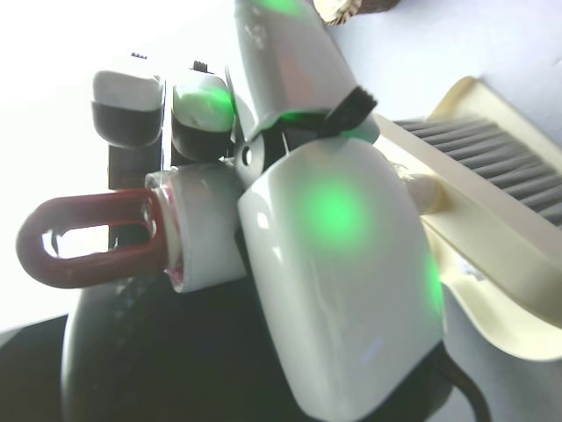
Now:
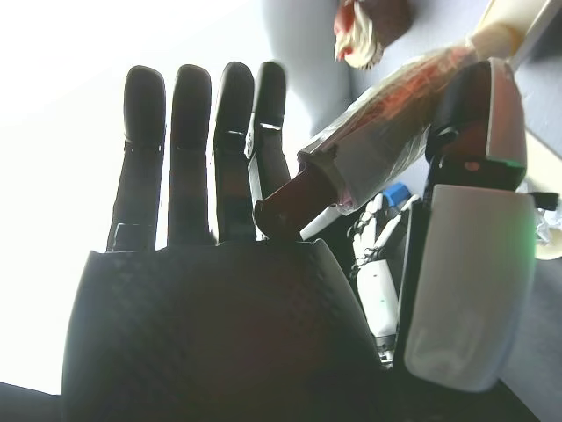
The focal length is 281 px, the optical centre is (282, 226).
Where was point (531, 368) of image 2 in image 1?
out of view
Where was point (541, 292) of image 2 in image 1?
[526, 390]
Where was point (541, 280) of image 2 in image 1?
[529, 370]
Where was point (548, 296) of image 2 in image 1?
[537, 398]
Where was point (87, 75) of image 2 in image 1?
out of view
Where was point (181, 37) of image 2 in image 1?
out of view
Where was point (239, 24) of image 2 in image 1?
out of view
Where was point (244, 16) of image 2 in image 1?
out of view
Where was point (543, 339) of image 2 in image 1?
out of view
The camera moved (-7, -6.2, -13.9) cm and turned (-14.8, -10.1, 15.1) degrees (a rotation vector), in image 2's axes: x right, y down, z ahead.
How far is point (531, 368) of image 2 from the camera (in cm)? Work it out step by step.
Same point in image 1: out of view, so can't triangulate
Depth ≈ 42.8 cm
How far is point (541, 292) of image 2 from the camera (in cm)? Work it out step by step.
Same point in image 1: (526, 390)
Lens distortion: too large to triangulate
Depth ≈ 32.6 cm
